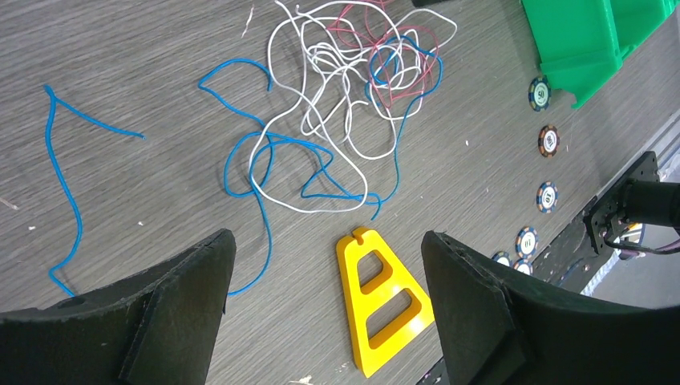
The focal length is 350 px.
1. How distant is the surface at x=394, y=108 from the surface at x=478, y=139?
115 millimetres
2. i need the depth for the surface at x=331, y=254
300 millimetres
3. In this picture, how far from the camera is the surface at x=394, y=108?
316 millimetres
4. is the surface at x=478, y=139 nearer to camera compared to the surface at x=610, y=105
yes
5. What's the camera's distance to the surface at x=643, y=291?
598 millimetres
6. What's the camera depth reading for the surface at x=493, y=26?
367 millimetres
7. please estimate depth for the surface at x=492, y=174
388 millimetres
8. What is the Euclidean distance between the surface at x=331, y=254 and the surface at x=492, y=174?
212 millimetres
